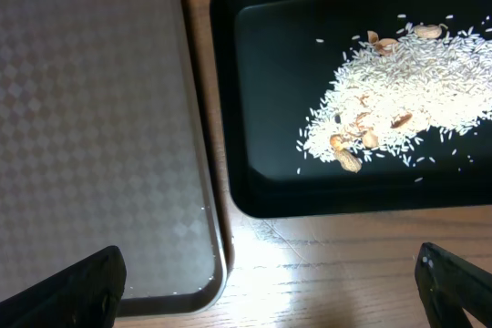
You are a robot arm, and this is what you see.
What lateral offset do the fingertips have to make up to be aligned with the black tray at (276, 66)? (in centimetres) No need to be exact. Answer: right 1 centimetre
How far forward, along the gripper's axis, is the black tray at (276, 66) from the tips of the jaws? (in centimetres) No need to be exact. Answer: around 20 centimetres
